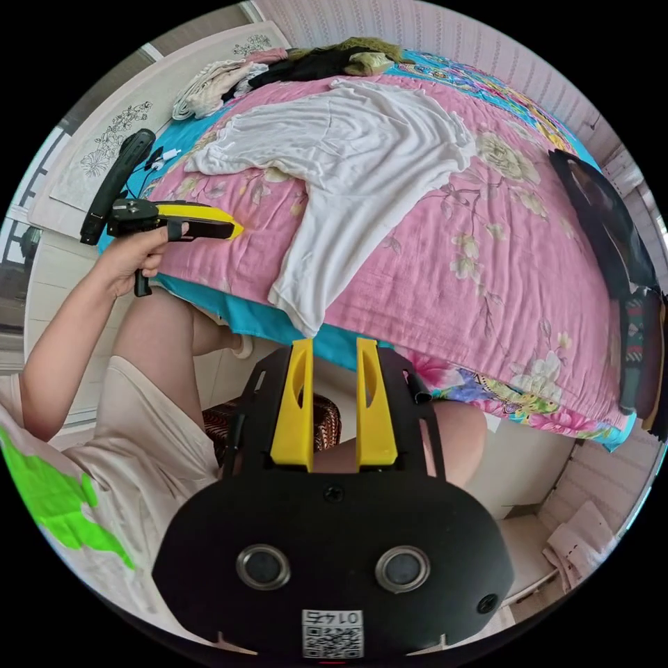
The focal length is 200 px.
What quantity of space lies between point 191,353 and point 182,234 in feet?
0.970

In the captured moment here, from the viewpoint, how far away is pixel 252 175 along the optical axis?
24.5 cm

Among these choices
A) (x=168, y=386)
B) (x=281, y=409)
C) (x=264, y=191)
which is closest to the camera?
(x=281, y=409)

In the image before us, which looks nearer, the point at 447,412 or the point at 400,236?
the point at 400,236

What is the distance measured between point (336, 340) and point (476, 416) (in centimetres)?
25.3

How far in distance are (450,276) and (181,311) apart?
1.705 feet

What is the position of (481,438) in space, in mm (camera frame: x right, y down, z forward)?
(225, 150, 220)

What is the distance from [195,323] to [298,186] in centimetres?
41.1

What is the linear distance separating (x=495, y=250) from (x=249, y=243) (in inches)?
13.54

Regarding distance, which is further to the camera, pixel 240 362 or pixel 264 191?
pixel 240 362

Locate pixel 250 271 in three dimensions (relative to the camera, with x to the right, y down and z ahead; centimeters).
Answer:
(-11.5, -9.4, 24.8)

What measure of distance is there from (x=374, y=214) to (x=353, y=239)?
0.047 m

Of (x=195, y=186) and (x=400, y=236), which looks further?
(x=195, y=186)

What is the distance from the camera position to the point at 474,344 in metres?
0.202

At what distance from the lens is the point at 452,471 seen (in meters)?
0.173

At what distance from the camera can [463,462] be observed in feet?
0.605

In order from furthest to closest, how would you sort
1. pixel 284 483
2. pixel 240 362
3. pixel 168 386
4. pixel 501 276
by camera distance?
pixel 240 362 > pixel 168 386 > pixel 501 276 > pixel 284 483

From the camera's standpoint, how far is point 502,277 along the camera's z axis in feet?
0.623

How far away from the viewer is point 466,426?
22.0cm

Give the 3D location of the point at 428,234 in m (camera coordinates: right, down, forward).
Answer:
(0.121, -0.132, 0.207)

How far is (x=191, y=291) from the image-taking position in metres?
0.332

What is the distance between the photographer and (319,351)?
0.962 feet

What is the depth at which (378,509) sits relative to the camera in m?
0.039
